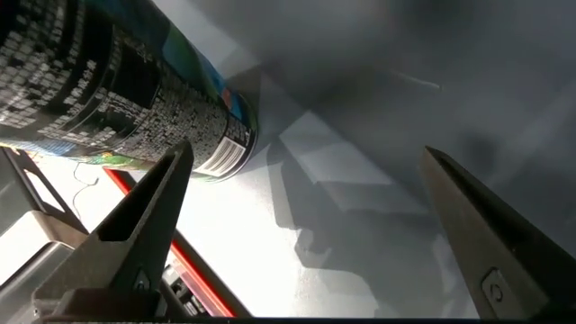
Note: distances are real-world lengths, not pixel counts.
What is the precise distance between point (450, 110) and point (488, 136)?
0.028 metres

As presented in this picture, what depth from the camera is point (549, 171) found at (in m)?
0.175

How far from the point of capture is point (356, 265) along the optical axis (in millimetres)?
182

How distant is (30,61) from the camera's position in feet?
0.221

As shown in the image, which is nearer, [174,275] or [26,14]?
[26,14]

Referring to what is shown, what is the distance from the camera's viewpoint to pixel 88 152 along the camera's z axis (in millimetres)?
98

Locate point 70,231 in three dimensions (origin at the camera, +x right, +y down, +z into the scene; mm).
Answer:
(-277, 93, 373)

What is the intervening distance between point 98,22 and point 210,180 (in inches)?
4.91

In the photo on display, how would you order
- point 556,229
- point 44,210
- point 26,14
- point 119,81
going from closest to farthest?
point 26,14, point 119,81, point 556,229, point 44,210

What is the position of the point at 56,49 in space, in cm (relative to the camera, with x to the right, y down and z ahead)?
(-5.6, -2.7, 7.1)

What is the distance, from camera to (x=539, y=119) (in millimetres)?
179

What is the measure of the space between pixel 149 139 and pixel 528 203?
0.684ft

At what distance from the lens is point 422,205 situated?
7.18 inches

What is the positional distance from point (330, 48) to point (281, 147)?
0.258 ft

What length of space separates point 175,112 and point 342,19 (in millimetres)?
150

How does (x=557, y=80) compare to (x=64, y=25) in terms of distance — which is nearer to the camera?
(x=64, y=25)

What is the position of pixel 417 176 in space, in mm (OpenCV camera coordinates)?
(82, 11, 185)

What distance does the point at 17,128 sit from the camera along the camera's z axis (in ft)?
0.251

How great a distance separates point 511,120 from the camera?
0.596 ft

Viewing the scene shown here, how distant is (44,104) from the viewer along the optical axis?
75mm

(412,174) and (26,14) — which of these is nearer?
(26,14)

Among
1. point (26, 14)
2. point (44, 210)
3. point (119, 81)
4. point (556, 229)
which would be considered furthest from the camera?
point (44, 210)
